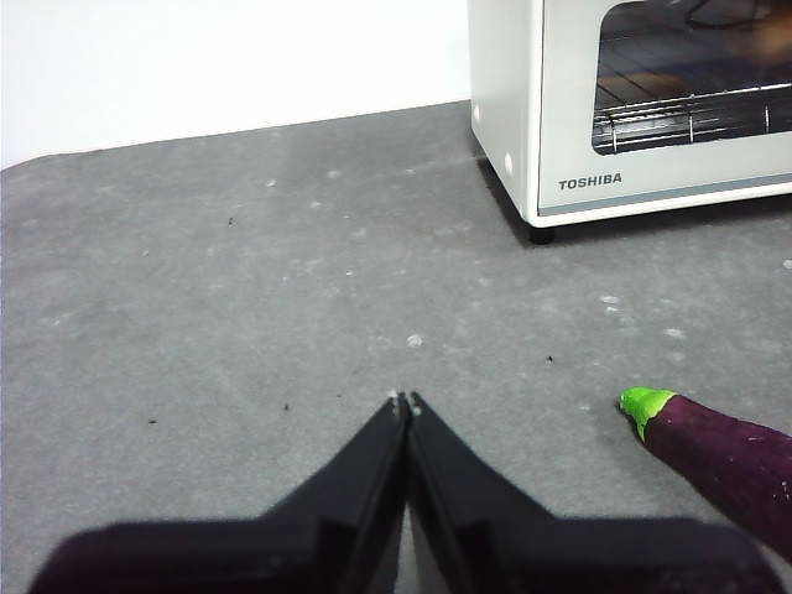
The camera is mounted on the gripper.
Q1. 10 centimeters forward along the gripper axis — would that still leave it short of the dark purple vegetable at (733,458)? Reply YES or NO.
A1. NO

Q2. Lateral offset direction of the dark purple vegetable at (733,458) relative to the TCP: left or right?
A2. right

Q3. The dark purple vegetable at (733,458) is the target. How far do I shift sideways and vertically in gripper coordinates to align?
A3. right by 12.4 centimeters, then down by 6.2 centimeters

